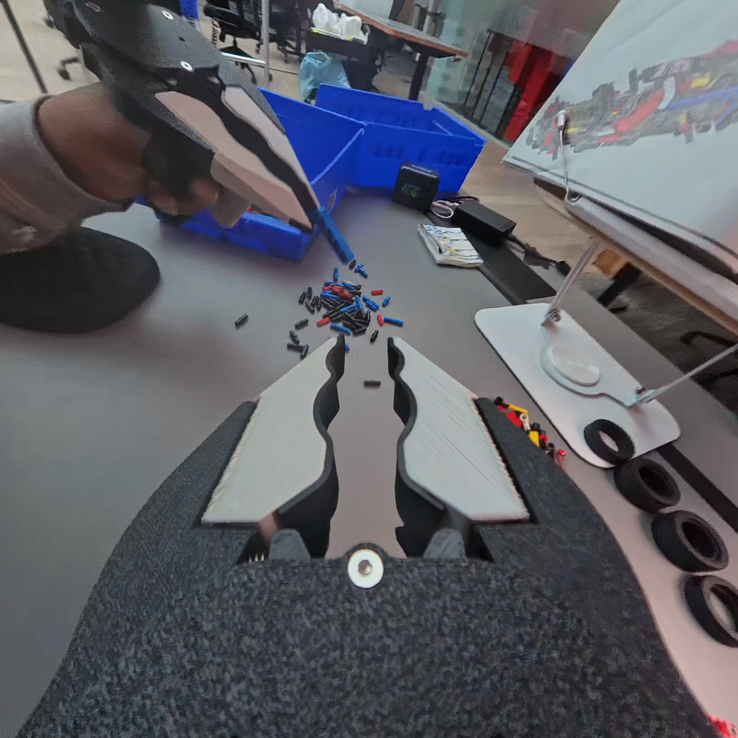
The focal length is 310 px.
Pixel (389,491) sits 24.2 cm from the camera.
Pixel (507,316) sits 41.9 cm from the camera.
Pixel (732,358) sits 180.7 cm from the camera.
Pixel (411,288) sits 42.0 cm from the camera.
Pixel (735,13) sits 21.7 cm from the camera.
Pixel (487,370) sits 35.0 cm from the camera.
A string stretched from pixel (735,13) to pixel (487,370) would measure 31.0 cm.
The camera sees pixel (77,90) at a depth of 19.8 cm.
